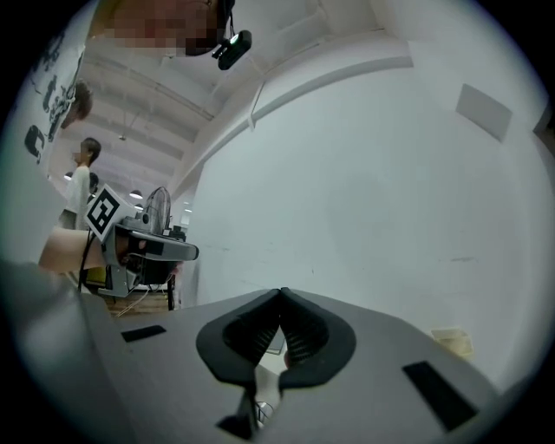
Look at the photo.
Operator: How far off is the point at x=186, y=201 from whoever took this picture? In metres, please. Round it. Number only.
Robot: 3.0
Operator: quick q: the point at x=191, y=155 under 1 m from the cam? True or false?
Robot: False
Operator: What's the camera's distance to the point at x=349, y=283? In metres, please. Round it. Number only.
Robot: 0.4
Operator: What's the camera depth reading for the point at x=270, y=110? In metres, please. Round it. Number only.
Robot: 0.9
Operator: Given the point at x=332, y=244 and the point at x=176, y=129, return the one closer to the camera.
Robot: point at x=332, y=244
